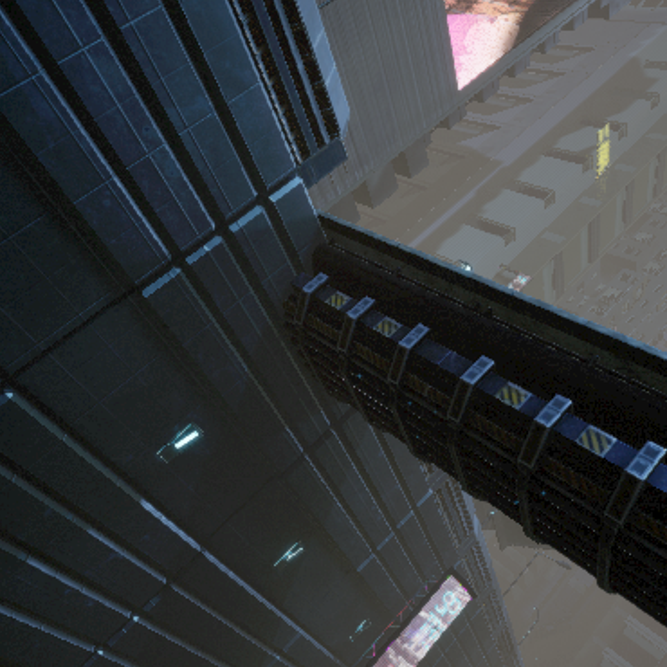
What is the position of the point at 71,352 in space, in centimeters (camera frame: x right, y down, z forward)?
(-416, 36, 978)

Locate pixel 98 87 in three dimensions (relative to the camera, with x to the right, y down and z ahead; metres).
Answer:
(-3.11, -3.27, 8.48)

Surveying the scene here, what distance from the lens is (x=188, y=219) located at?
9.95 meters

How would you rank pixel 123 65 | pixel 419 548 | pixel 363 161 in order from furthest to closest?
pixel 363 161 > pixel 419 548 > pixel 123 65

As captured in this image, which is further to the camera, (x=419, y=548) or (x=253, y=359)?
(x=419, y=548)

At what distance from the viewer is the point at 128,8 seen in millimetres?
8368

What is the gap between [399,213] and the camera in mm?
58006

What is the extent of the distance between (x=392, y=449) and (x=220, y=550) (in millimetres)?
5422

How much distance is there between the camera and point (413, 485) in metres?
17.9

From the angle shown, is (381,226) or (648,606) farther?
(381,226)

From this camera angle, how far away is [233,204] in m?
10.4

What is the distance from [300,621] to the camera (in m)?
17.1

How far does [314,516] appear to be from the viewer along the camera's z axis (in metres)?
15.3

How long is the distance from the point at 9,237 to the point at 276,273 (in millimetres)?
4403

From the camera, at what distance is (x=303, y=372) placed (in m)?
13.2

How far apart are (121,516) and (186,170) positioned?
6.54 meters

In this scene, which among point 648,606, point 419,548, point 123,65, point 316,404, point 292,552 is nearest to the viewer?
point 648,606

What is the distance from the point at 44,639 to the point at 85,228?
7.96 metres

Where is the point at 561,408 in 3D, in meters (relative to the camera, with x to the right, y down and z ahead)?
(3.11, 1.03, 7.49)

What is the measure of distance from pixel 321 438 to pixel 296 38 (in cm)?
858

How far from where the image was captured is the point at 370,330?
10.1 m

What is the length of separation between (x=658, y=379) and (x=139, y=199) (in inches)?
316

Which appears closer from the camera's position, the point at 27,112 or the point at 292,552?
the point at 27,112
